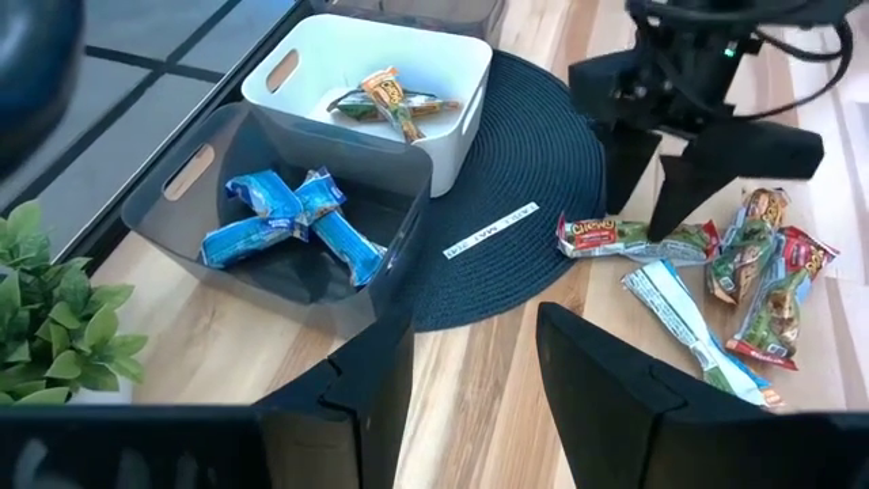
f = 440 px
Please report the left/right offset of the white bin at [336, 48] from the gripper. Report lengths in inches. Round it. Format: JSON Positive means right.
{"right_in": -5}

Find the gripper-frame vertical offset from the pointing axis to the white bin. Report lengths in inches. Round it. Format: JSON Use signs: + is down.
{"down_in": -4}

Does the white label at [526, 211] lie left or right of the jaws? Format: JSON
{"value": "right"}

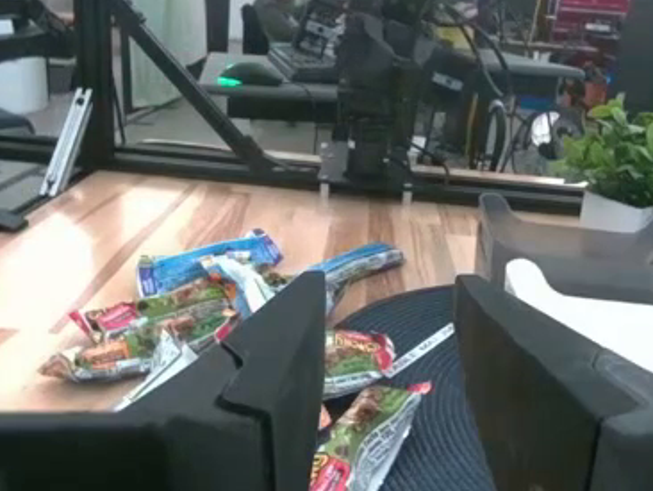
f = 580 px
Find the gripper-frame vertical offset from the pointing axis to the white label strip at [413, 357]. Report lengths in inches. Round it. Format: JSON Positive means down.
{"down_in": 8}

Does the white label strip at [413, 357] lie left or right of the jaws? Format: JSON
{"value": "right"}

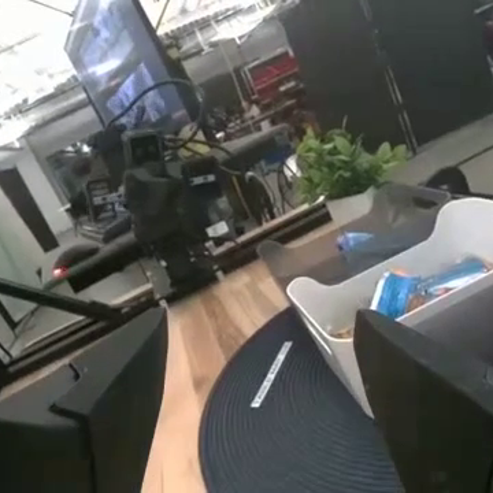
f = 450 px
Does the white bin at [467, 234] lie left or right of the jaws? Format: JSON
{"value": "right"}

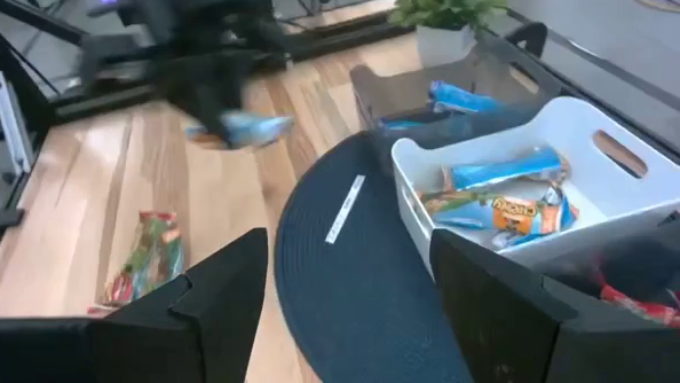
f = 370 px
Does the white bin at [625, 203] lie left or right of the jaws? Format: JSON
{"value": "right"}

